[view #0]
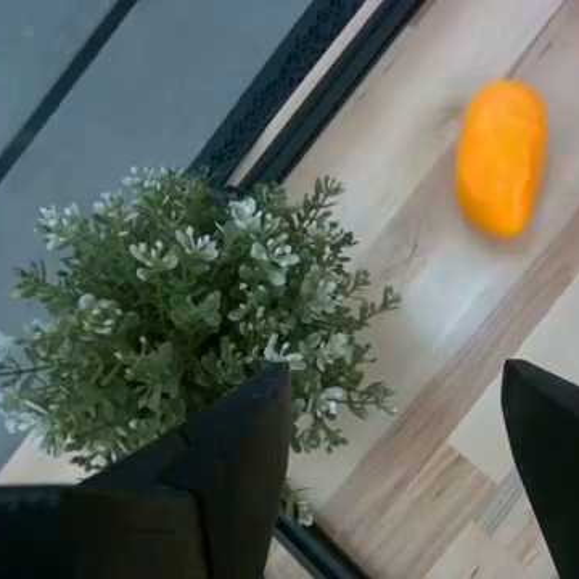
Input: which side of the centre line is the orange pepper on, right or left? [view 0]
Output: right
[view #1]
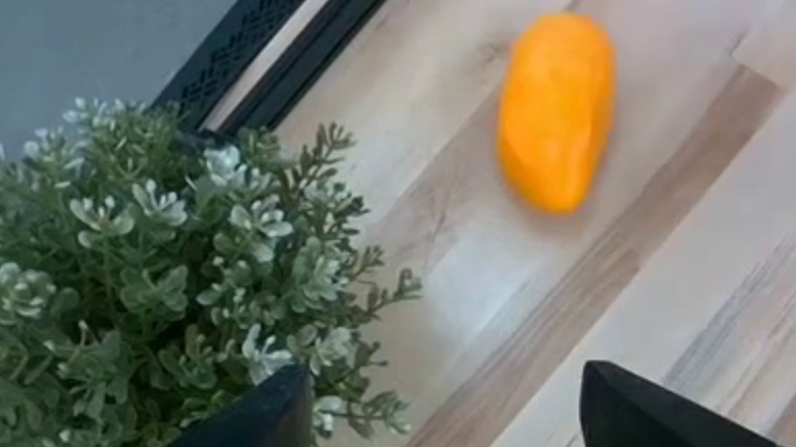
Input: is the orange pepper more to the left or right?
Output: right
